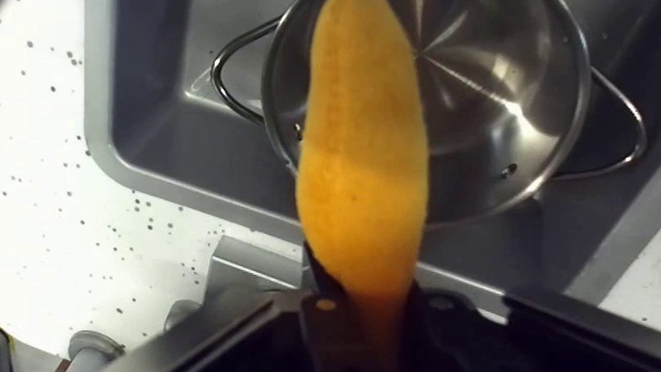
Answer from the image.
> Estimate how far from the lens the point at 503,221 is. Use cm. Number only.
29.4
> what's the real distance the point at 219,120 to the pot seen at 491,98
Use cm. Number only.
13.8
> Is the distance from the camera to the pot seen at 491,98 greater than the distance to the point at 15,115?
Nope
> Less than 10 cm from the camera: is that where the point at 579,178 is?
Nope
